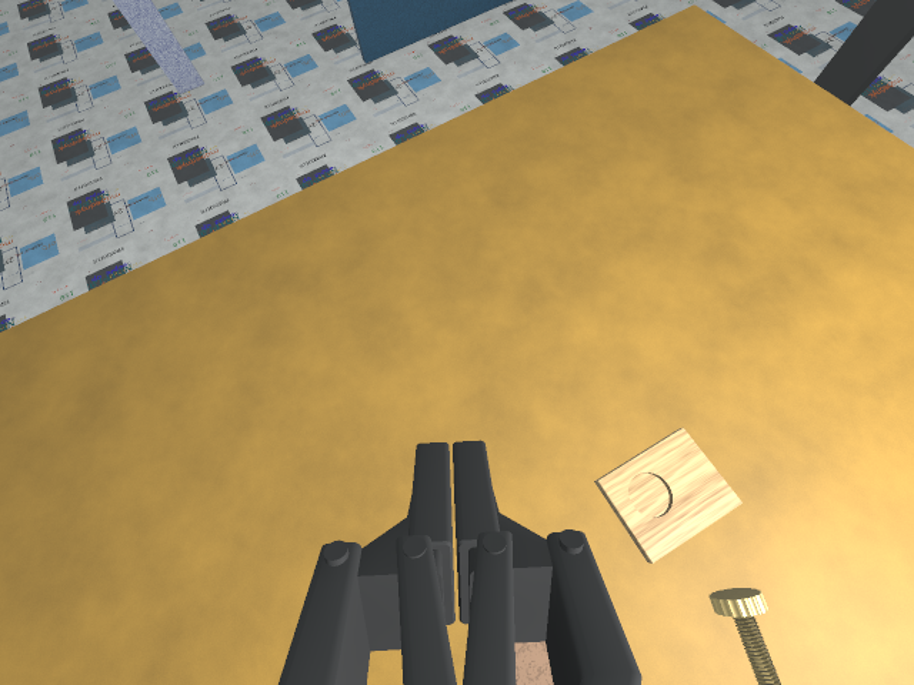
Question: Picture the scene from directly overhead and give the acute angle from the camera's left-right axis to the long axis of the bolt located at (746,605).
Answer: About 80 degrees

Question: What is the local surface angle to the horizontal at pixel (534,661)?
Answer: About 0 degrees

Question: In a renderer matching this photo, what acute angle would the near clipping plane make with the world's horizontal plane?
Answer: About 23 degrees

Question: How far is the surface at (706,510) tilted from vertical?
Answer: About 90 degrees

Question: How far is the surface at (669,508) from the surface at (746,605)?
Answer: About 0.061 metres

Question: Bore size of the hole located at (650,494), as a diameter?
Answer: About 0.029 metres

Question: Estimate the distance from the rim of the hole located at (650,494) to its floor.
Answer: About 0.006 metres

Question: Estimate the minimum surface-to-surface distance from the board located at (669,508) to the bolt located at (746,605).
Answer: About 0.030 metres

